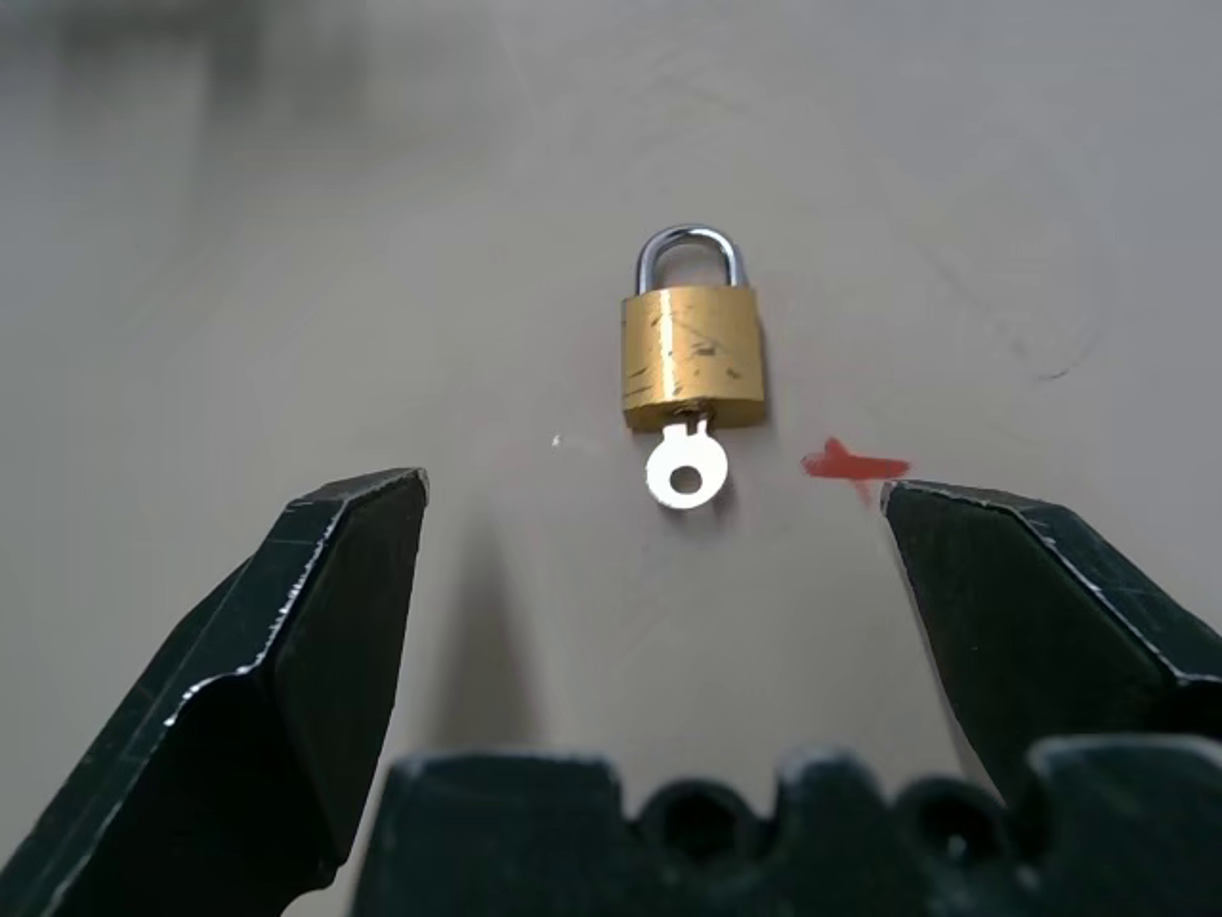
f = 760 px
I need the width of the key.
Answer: 1.3 centimeters
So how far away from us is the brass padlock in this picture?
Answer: 12.2 centimeters
